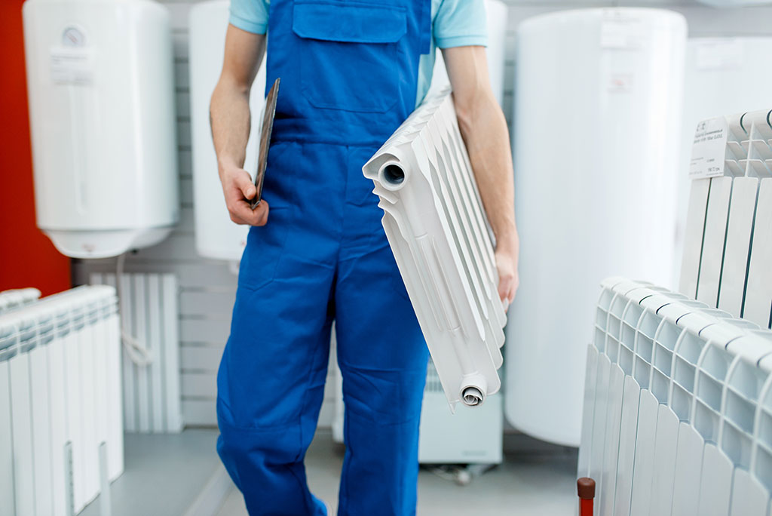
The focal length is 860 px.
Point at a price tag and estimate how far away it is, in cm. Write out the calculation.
Location: (709, 149)
Edge pixels: (701, 178), (717, 118)
Size in pixels = √((717 − 701)² + (178 − 118)²) = 62 px
Actual size ≈ 12.0 cm
Depth = focal length × actual size / size in pixels = 860 × 12.0 / 62 = 166.5 cm
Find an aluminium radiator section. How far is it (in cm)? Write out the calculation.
Location: (443, 247)
Edge pixels: (413, 113), (478, 402)
Size in pixels = √((478 − 413)² + (402 − 113)²) = 296 px
Actual size ≈ 52.1 cm
Depth = focal length × actual size / size in pixels = 860 × 52.1 / 296 = 151.4 cm
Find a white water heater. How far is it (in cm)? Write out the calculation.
Location: (587, 191)
Edge pixels: (541, 438), (621, 8)
Size in pixels = √((621 − 541)² + (438 − 8)²) = 437 px
Actual size ≈ 135.4 cm
Depth = focal length × actual size / size in pixels = 860 × 135.4 / 437 = 266.5 cm
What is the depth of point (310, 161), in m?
1.849
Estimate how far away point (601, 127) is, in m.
2.638
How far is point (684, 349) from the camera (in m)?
1.416
